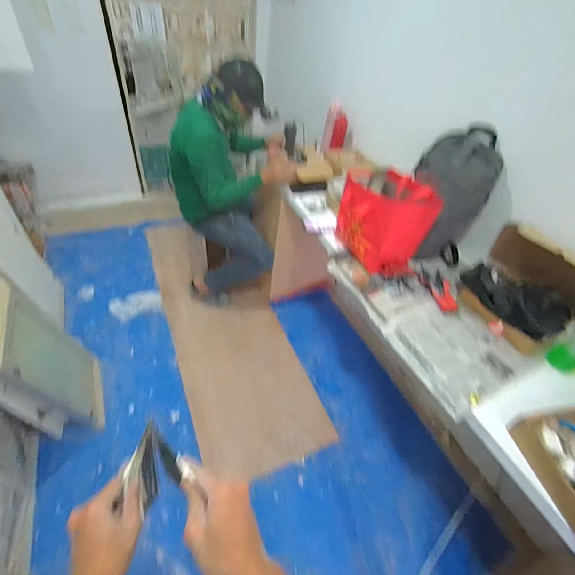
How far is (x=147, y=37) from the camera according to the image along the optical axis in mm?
2204

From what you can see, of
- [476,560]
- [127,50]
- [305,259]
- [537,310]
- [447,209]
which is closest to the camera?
[537,310]

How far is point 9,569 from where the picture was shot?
43.39 inches

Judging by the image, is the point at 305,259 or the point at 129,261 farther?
the point at 129,261

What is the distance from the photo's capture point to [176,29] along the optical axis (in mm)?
2216

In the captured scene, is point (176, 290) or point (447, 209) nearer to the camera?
point (447, 209)

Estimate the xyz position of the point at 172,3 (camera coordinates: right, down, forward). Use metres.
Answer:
(-0.749, -1.852, 2.113)

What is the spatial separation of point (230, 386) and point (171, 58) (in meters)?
2.291

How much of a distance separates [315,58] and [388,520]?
277.1 cm

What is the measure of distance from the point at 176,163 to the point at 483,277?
142.3 centimetres

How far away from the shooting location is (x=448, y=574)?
3.954 ft

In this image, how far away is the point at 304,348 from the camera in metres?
1.894

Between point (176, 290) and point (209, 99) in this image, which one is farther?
point (176, 290)

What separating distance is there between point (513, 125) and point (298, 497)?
1.841 m

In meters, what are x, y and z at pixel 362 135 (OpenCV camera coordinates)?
(0.529, -1.077, 2.302)

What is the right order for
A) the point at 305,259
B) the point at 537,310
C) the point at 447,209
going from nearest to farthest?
1. the point at 537,310
2. the point at 447,209
3. the point at 305,259

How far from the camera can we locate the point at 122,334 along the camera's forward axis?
186.3cm

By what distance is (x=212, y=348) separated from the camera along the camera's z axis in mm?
1899

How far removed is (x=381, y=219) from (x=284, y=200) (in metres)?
0.741

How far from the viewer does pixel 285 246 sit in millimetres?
1891

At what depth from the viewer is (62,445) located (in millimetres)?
1376

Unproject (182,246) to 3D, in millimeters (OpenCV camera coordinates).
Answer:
(-720, -280, 2230)

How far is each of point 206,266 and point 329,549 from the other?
149.1 centimetres
